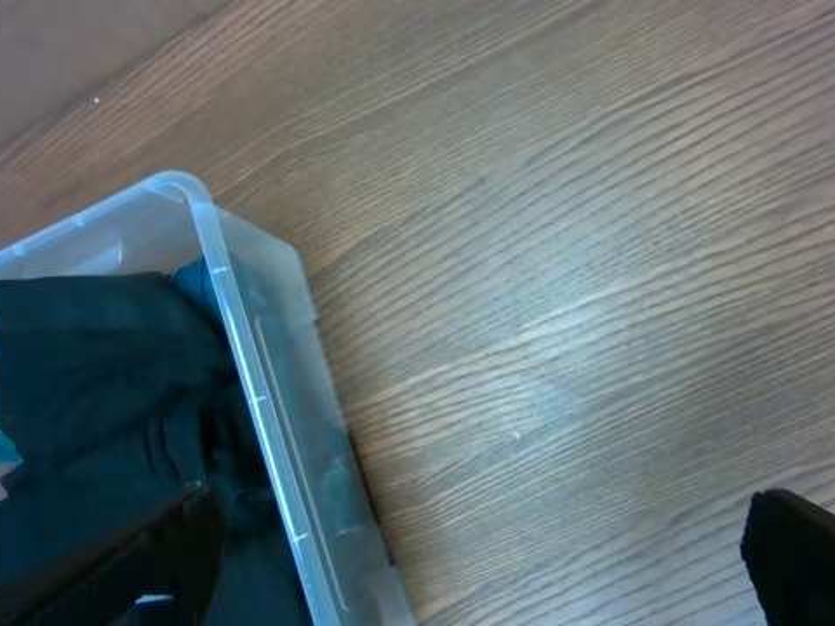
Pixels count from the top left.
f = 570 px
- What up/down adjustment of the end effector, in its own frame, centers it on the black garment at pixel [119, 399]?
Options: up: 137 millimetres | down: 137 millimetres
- down: 137 millimetres
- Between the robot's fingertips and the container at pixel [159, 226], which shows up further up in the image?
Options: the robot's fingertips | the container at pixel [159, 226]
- the container at pixel [159, 226]
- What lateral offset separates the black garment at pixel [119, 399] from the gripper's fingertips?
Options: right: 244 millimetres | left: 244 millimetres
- left: 244 millimetres
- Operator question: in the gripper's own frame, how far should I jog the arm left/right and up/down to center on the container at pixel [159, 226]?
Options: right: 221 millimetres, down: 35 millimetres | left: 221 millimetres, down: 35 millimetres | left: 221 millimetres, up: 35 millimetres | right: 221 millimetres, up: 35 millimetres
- left: 221 millimetres, down: 35 millimetres
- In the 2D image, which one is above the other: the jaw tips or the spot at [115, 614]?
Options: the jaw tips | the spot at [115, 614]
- the jaw tips
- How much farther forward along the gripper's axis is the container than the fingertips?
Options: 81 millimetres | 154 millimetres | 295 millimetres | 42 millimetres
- 295 millimetres
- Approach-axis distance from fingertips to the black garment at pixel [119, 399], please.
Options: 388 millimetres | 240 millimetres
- 240 millimetres
